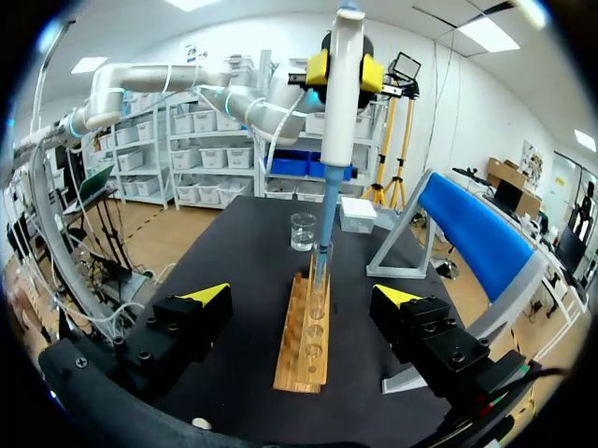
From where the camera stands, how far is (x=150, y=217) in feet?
6.585

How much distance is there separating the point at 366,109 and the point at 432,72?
1.436 meters

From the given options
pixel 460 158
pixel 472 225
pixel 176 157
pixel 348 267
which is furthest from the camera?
pixel 460 158

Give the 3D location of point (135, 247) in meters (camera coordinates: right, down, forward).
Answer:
(-1.731, 0.306, 1.480)

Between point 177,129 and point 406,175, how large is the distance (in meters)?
2.899

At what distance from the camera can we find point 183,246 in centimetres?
161.6

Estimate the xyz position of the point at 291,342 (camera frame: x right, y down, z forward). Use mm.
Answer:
(-18, 203, 277)

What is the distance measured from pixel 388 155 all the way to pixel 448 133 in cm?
103.2

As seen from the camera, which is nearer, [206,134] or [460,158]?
[206,134]

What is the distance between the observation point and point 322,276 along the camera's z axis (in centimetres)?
20.9

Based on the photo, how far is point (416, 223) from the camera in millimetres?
2347

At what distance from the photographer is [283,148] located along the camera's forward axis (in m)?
2.323

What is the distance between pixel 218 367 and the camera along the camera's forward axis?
0.744ft

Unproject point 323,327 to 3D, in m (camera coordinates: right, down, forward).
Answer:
(0.028, 0.146, 0.235)

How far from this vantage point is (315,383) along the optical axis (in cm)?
16.6

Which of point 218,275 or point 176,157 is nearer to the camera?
point 218,275

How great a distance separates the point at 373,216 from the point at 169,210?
256.8 cm

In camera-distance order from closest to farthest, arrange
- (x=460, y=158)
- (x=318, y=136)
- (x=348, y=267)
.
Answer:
(x=348, y=267) → (x=318, y=136) → (x=460, y=158)

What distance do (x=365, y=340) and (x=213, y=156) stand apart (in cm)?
212.6

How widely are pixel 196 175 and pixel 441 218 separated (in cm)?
260.6

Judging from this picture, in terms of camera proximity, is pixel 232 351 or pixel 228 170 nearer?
pixel 232 351

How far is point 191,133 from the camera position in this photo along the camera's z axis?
181.0cm

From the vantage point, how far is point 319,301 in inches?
9.05
